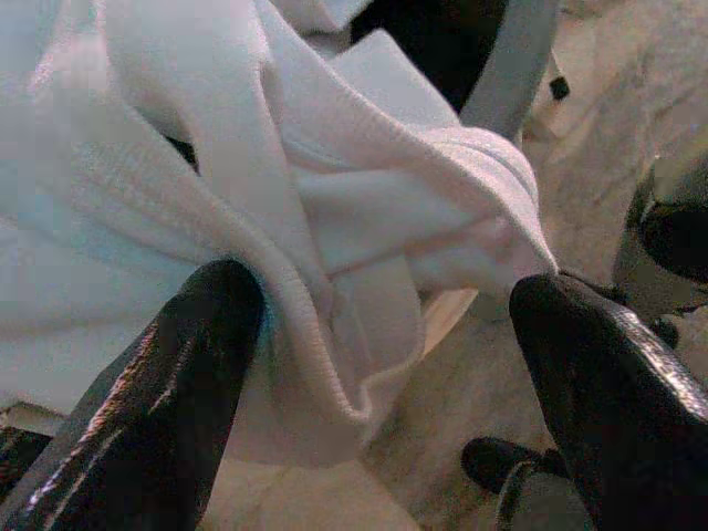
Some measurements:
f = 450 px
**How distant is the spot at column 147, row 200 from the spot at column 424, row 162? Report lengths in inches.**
2.2 inches

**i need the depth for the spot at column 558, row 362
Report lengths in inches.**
3.1 inches

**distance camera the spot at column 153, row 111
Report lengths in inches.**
3.3 inches

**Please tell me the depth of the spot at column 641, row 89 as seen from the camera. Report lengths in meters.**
0.697 meters

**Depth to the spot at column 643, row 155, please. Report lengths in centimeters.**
66.7 centimeters

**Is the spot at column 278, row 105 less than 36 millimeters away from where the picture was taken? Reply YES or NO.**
NO

